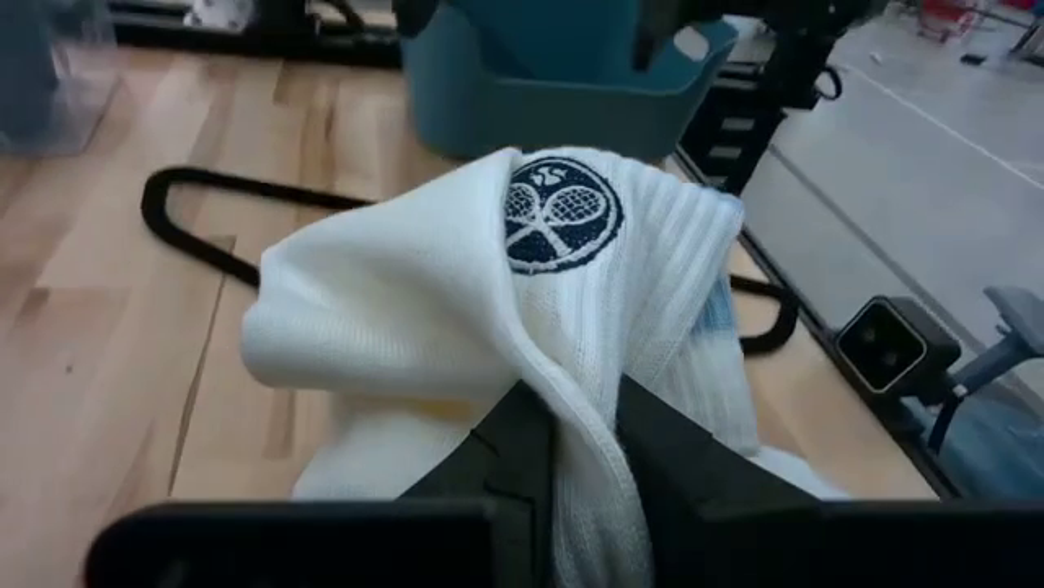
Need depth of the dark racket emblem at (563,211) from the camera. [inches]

4 inches

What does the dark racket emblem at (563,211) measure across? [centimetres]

2 centimetres

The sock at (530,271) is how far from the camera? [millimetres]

98 millimetres

